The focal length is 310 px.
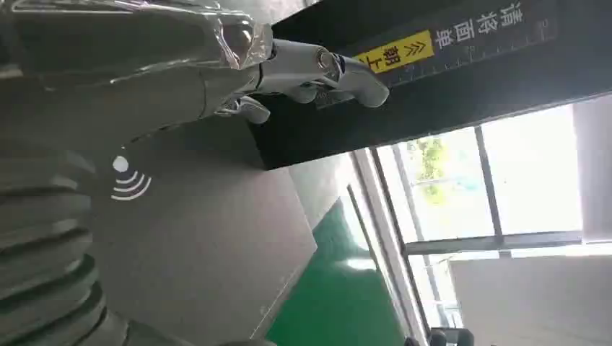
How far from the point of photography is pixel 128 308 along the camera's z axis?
0.209 m

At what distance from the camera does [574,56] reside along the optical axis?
0.229 metres

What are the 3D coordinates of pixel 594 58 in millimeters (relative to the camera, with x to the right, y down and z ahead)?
(208, -86, 225)

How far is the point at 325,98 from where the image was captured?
0.317 metres

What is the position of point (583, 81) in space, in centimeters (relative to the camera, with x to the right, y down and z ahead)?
(20.7, -7.1, 23.2)

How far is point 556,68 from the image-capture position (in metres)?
0.235

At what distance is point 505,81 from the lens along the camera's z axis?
25.1 cm

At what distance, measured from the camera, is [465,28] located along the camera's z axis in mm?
248

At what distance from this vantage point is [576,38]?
225mm

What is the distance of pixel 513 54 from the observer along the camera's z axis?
24.2 cm

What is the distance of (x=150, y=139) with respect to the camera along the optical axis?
0.255m
